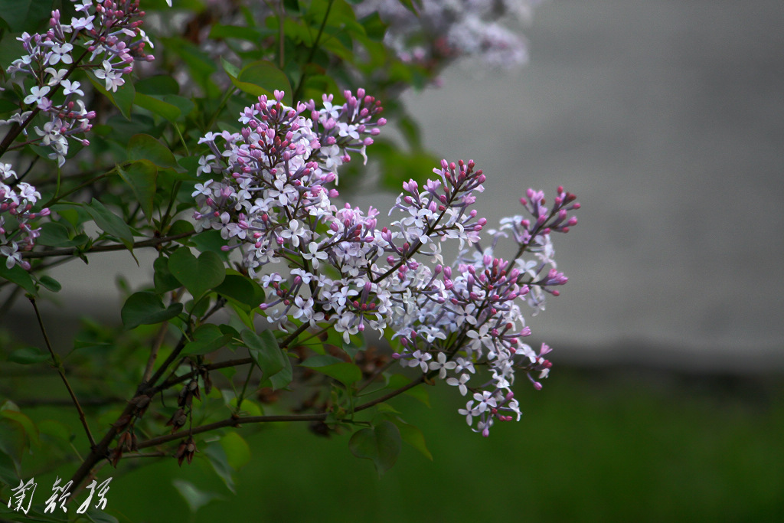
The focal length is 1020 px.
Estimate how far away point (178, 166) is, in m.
0.55
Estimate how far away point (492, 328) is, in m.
0.53
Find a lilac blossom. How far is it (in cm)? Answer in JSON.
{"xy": [384, 259], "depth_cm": 53.1}
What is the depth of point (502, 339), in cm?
53.2
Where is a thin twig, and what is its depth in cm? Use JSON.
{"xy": [271, 419], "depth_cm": 54.4}
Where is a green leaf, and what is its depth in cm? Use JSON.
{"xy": [262, 80], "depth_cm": 57.2}
